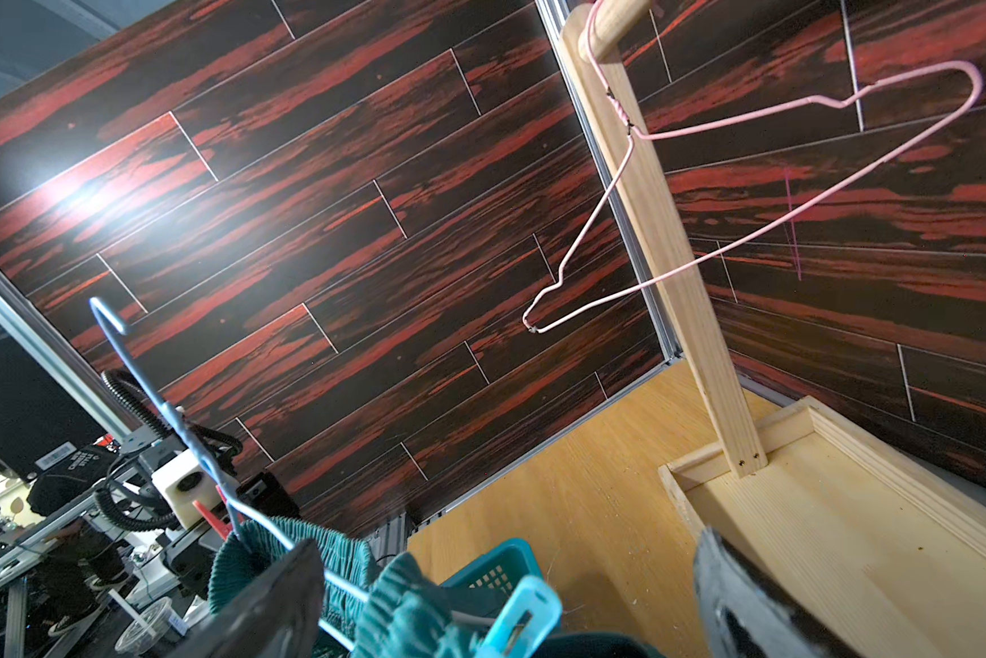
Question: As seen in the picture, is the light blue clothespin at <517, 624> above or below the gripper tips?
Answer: below

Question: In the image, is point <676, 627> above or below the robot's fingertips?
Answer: below

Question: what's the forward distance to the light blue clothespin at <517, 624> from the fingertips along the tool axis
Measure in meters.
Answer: 0.006m

